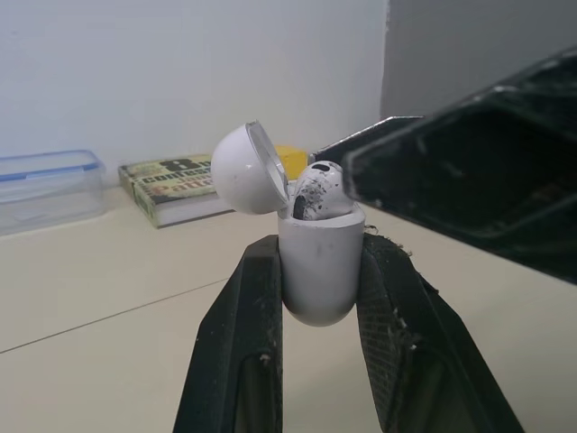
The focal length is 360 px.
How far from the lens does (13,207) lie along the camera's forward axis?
411 millimetres

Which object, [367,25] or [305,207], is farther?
[367,25]

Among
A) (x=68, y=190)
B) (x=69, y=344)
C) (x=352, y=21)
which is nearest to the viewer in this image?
(x=69, y=344)

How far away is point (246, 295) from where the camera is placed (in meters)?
0.067

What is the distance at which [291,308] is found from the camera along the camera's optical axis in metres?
0.083

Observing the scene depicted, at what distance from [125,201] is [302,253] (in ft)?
1.708

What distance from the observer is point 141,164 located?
1.969 ft

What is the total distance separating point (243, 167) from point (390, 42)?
900mm

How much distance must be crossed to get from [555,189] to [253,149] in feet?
0.169

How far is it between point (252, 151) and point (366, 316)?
0.043 metres

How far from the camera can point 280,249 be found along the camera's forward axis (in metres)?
0.081

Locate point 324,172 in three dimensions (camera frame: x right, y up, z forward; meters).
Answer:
(0.008, 0.010, 0.077)

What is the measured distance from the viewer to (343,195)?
0.076m

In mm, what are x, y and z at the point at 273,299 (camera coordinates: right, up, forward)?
(-3, -15, 66)

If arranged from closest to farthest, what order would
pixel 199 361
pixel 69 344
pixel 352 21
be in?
pixel 199 361 → pixel 69 344 → pixel 352 21

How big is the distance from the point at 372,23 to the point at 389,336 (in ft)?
2.957

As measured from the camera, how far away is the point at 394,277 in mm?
69

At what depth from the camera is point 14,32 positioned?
474mm

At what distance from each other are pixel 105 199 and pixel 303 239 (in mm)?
488

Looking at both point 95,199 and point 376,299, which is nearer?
point 376,299

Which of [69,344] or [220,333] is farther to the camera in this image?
[69,344]

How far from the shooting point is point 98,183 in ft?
1.518

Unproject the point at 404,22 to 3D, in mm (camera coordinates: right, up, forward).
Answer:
(261, 446, 794)
